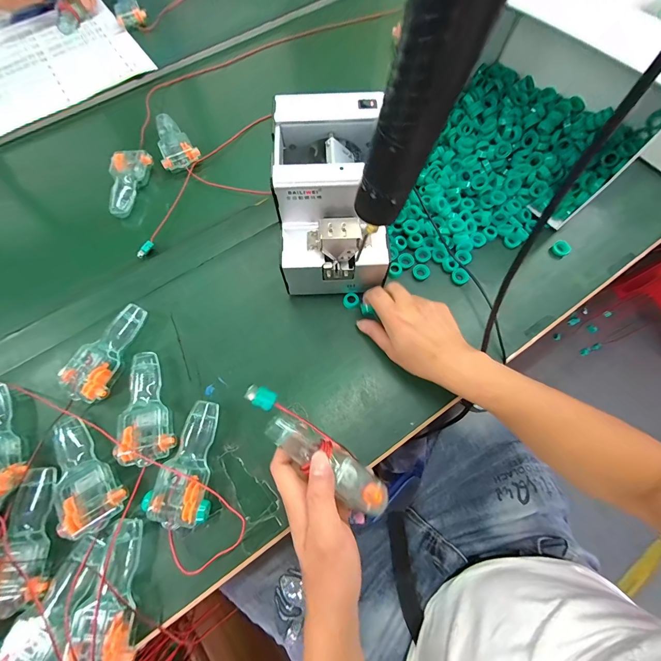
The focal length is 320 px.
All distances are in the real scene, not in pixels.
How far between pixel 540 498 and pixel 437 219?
424mm

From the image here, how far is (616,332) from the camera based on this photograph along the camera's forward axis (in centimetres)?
106.5

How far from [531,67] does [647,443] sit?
527mm

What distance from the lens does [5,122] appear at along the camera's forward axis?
1.927 feet

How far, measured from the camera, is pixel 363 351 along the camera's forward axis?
0.409 meters

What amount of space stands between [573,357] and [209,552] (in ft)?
4.161

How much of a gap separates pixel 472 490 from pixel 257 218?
0.517m

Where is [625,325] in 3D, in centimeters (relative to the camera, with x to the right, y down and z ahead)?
(97.0, -1.6, 105.4)

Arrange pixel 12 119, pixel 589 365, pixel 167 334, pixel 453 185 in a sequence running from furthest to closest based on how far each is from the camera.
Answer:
pixel 589 365 → pixel 12 119 → pixel 453 185 → pixel 167 334

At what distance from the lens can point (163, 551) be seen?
33.5 cm

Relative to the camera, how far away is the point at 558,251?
1.485ft

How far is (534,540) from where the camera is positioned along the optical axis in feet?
1.369

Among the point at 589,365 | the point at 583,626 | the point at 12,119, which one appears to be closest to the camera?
the point at 583,626

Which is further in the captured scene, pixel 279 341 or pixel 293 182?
pixel 279 341

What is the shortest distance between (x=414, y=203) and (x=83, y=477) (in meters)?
0.530

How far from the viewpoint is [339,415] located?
377mm

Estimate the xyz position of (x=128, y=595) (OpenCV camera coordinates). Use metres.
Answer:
(-0.191, 0.250, 0.302)

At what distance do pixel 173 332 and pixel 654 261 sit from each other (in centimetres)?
124.7

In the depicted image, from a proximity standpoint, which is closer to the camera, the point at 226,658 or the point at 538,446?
the point at 538,446

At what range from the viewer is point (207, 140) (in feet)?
2.473

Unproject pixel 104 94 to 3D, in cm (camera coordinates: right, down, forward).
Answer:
(-43.8, -45.8, 62.2)

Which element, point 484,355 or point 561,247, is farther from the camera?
point 561,247

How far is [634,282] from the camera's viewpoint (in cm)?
99.4
